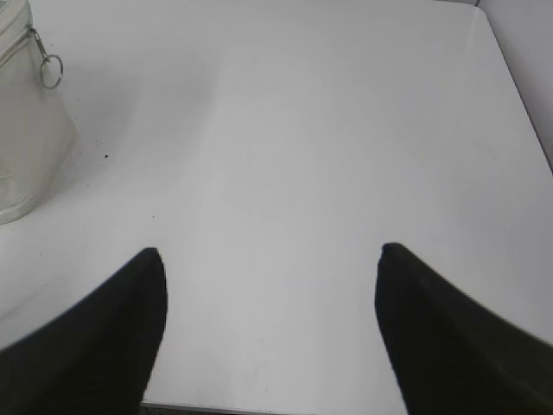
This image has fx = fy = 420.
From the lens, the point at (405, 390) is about 4.1 inches away.
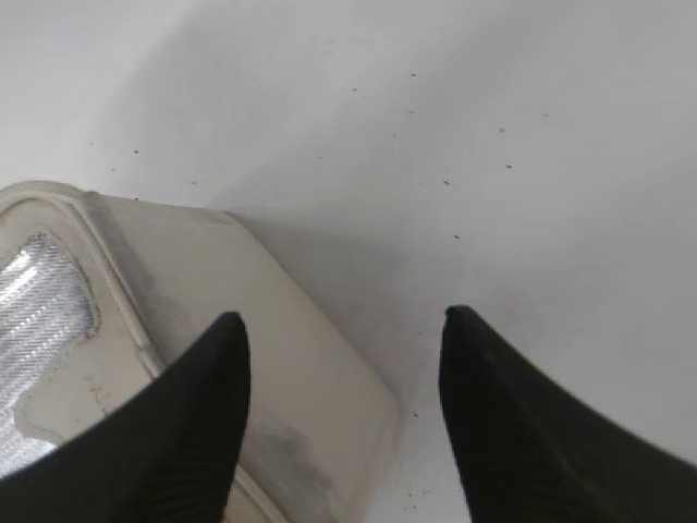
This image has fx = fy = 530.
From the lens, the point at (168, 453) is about 2.8 inches away.
